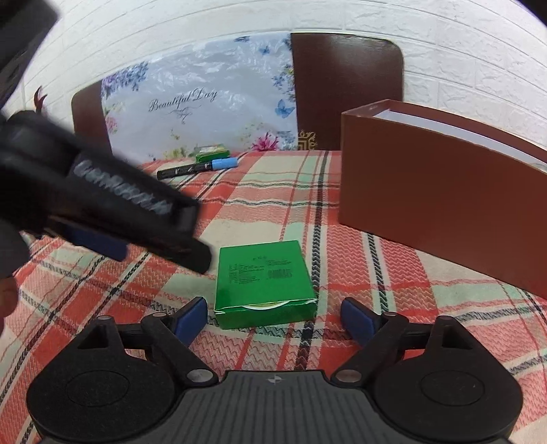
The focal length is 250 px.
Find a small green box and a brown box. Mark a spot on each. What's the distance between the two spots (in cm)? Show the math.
Small green box: at (263, 281), depth ≈ 14.9 cm
Brown box: at (454, 188), depth ≈ 14.4 cm
Difference in the image plane ≈ 14.6 cm
Depth difference = 14.9 − 14.4 = 0.5 cm
Straight-line distance = √(difference in the image plane² + depth difference²) = √(14.6² + 0.5²) = 14.6 cm
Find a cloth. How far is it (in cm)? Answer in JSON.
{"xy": [278, 196], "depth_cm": 28.7}
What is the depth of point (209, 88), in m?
0.412
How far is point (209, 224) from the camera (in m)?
0.245
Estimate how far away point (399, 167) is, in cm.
16.4
